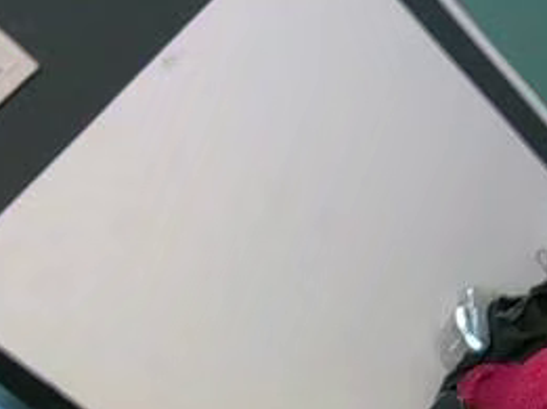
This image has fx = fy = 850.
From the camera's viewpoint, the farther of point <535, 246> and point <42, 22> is point <535, 246>.
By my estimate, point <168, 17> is one hundred thirteen centimetres from the camera.
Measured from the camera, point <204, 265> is one hundred six centimetres away.
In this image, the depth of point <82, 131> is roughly one hundred five centimetres.
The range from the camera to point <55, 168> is one hundred two centimetres.
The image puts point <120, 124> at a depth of one hundred six centimetres.
